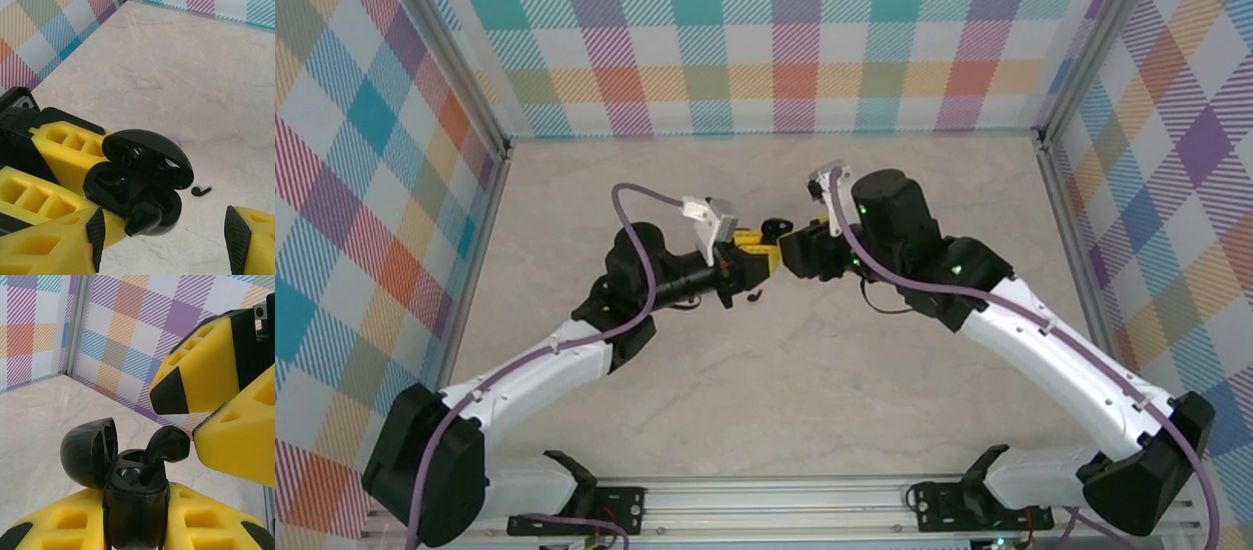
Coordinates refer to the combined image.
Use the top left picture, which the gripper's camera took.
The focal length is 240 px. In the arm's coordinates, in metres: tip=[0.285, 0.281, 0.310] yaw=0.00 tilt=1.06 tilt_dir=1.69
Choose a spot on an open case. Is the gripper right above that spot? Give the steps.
Open case: at (138, 177)
Spot straight below the gripper: (172, 229)
Offset right in the image ~ -0.015 m
Offset up in the image ~ 0.023 m
Image right, in the arm's axes = (cos(yaw), sin(yaw)) = (cos(0.00), sin(0.00)) = (1.000, 0.000)
Image up, in the arm's axes = (-sin(yaw), cos(yaw)) = (0.000, 1.000)
Move = offset right * image right + offset up * image up = -0.015 * (1.000, 0.000) + 0.023 * (0.000, 1.000) = (-0.015, 0.023) m
New position = tip + move = (0.285, 0.281) + (-0.015, 0.023) = (0.270, 0.304) m
Length of the move = sqrt((-0.015)**2 + 0.023**2) = 0.027 m
Lined up (within 0.02 m)? 0.027 >= 0.02, so no
